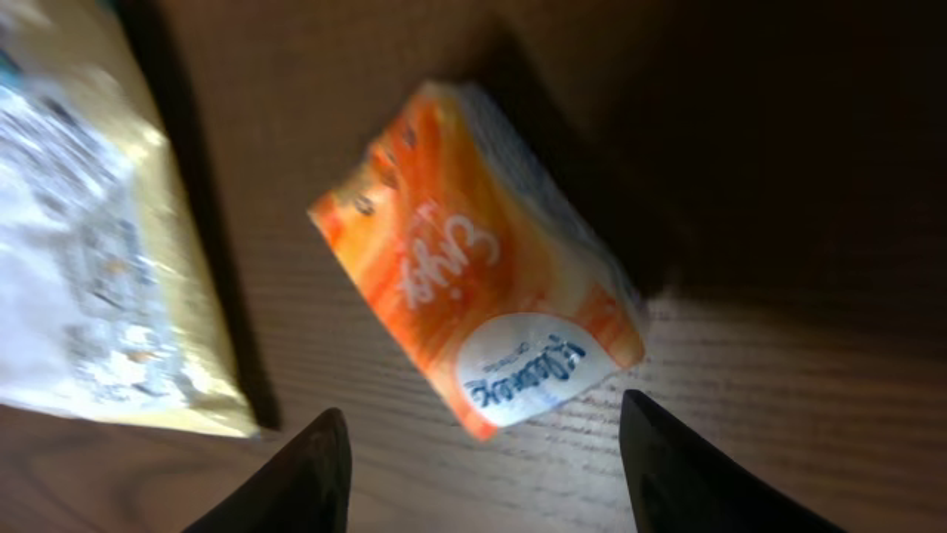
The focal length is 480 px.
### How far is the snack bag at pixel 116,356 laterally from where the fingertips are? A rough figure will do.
12 cm left

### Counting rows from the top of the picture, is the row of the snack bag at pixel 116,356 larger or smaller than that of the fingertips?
smaller

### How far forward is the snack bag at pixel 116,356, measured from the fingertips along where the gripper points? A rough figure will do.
6 cm

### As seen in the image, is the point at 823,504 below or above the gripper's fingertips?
below

